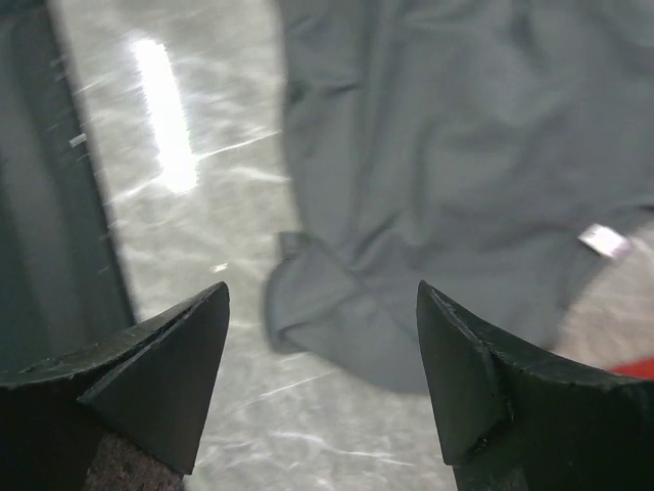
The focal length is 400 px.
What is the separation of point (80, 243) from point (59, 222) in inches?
0.90

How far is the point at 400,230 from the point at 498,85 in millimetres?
155

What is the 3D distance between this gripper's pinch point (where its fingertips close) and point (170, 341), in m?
0.06

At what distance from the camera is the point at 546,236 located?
14.19 inches

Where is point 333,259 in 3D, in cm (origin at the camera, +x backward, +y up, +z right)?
(-34.2, -1.4, -0.1)

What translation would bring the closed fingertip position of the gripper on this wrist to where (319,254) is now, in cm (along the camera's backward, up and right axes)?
(-19.1, 0.9, -0.8)

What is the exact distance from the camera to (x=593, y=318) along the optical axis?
368mm

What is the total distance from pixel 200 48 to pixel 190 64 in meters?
0.02

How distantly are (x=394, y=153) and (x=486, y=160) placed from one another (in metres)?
0.08

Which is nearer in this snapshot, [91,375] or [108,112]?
[91,375]

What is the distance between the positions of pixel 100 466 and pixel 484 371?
74mm

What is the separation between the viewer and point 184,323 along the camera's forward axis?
0.348 ft

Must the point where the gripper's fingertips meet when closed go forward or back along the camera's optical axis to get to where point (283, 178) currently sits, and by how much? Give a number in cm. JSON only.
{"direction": "forward", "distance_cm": 18.6}

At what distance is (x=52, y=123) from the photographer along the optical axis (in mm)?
315

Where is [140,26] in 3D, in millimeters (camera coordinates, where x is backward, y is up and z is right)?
(-320, 175, -156)

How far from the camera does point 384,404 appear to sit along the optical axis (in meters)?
0.35

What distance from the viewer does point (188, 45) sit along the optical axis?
0.32 m

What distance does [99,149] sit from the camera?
1.053 feet

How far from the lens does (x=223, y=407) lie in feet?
1.11

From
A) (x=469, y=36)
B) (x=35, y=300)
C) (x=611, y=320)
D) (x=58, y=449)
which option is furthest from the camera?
(x=611, y=320)

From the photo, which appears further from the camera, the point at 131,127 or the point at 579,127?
the point at 579,127

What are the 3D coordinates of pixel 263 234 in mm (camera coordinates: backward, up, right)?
(-336, 7, -60)

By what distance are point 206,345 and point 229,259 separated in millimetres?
216

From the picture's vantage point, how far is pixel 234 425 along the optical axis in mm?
339

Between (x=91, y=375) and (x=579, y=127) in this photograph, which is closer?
(x=91, y=375)

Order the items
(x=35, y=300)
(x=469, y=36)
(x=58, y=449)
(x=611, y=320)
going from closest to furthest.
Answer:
(x=58, y=449) → (x=35, y=300) → (x=469, y=36) → (x=611, y=320)

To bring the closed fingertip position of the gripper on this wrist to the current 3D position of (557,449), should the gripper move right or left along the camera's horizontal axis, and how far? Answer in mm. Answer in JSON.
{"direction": "right", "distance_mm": 38}
